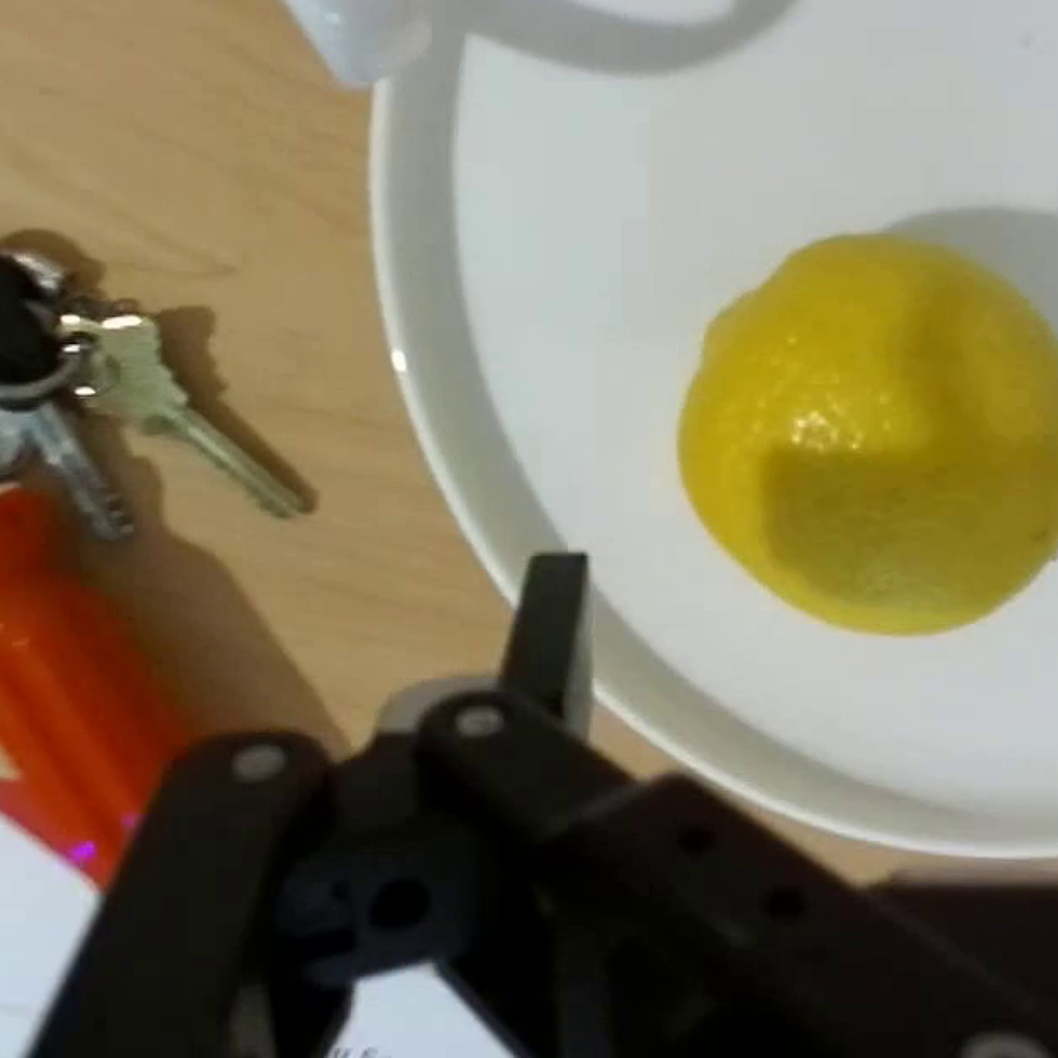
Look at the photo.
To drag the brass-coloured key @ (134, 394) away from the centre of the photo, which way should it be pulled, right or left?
Left

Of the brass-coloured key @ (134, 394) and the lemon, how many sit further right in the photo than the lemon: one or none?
None

